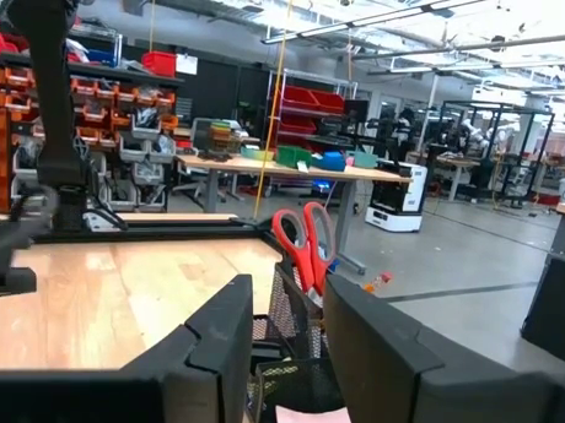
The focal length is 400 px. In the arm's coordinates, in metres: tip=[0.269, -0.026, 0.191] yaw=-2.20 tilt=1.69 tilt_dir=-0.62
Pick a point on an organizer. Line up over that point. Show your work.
Organizer: at (292, 343)
Going straight down, the gripper lands: below the image
Gap right in the image: about 0.050 m
Gap up in the image: about 0.251 m
Image right, in the arm's axes = (cos(yaw), sin(yaw)) = (cos(-2.20), sin(-2.20)) = (-0.589, -0.808)
Image up, in the arm's axes = (-sin(yaw), cos(yaw)) = (0.808, -0.589)
Move = gap right * image right + gap up * image up = 0.050 * (-0.589, -0.808) + 0.251 * (0.808, -0.589) = (0.173, -0.188) m
New position = tip + move = (0.269, -0.026) + (0.173, -0.188) = (0.442, -0.214) m
Distance to move = sqrt(0.173^2 + (-0.188)^2) = 0.255 m
Lined up before the move (within 0.02 m)? 0.255 >= 0.02, so no
